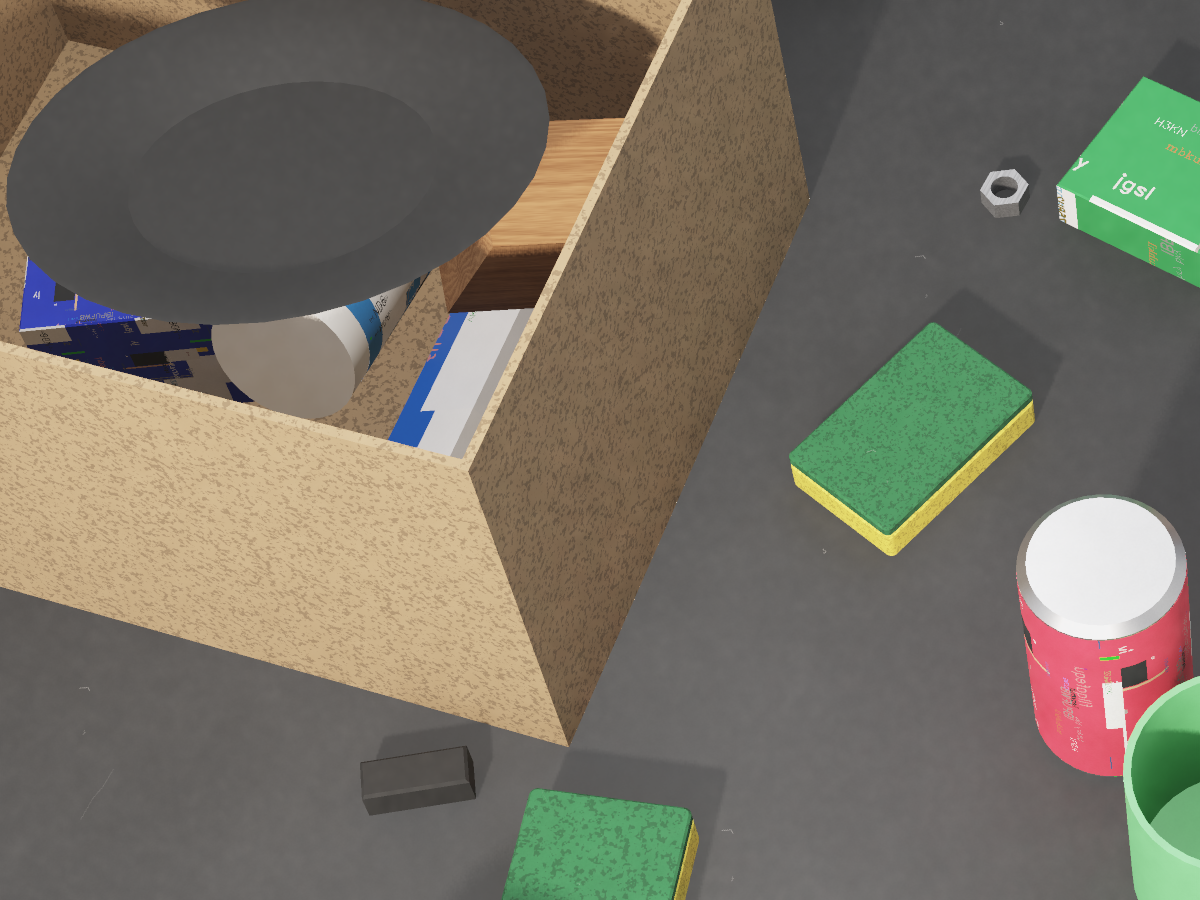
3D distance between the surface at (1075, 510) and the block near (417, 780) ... 0.31 metres
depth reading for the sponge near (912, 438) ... 1.55 metres
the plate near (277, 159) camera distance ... 1.51 metres
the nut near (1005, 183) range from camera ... 1.64 metres
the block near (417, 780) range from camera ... 1.50 metres
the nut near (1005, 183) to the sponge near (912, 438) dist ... 0.16 metres
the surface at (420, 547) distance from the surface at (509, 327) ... 0.19 metres
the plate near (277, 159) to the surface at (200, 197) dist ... 0.04 metres
